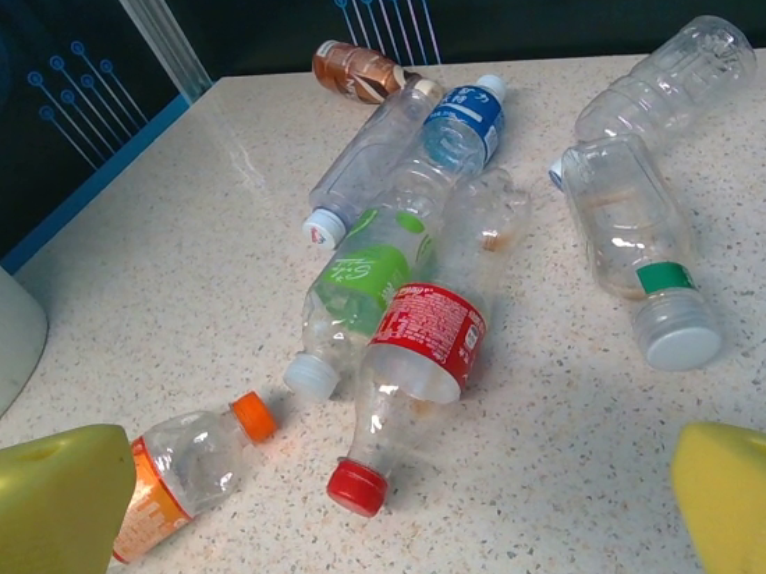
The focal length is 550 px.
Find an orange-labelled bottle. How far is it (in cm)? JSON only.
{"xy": [183, 474], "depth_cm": 31.7}
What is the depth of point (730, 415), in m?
0.284
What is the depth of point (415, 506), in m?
0.303
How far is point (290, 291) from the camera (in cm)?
45.5
